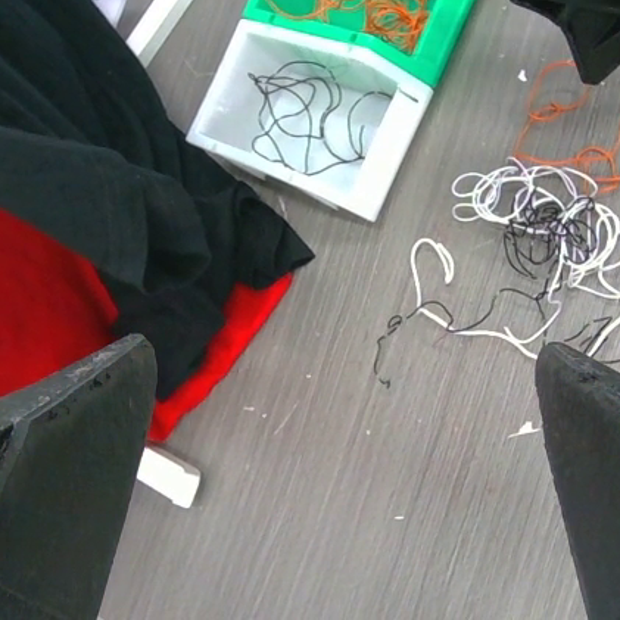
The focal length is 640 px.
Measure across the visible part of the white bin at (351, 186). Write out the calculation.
Physical span ≈ 12.0 cm
Edge pixels: (280, 180), (343, 43)
Span in pixels = sqrt((343 - 280)^2 + (180 - 43)^2) = 151 px
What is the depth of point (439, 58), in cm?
52.2
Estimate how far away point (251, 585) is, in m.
0.538
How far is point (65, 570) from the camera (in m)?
0.102
